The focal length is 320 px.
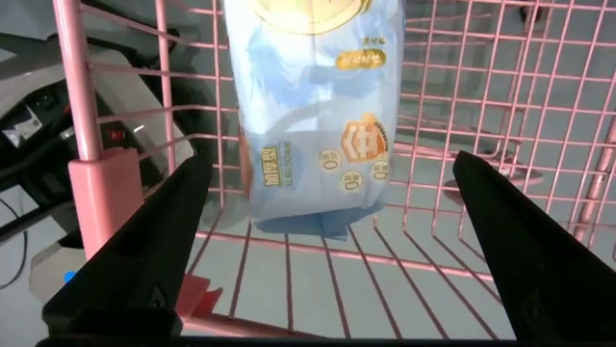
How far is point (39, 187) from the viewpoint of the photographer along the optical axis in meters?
0.684

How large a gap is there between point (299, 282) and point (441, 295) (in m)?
0.422

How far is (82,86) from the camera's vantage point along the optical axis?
13.1cm

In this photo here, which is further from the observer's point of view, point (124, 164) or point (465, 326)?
point (465, 326)

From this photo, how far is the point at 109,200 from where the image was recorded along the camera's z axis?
5.74 inches

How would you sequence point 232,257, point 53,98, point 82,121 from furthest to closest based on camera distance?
point 232,257 → point 53,98 → point 82,121

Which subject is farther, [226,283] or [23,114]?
[226,283]

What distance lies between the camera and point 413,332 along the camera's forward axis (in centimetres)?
97.1

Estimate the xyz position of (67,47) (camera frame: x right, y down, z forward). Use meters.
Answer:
(-0.097, -0.052, 0.127)

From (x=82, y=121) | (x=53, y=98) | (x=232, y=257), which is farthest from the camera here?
(x=232, y=257)

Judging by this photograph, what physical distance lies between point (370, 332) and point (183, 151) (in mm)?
782

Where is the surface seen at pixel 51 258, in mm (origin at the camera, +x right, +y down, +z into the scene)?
(-602, 197, 741)

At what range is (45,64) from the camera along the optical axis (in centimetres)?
62.7

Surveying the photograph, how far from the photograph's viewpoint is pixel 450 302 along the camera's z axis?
0.934 m

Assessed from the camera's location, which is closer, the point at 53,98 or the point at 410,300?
the point at 53,98

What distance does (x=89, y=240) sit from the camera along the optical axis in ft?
0.488

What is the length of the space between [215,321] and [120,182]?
0.082m

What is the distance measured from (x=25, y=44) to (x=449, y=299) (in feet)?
4.020

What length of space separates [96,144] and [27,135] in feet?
2.611

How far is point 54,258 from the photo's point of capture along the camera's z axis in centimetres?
74.1

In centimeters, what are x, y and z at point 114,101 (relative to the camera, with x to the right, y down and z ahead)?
(-39.4, -15.1, 64.1)

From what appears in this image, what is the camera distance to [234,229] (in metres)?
0.893
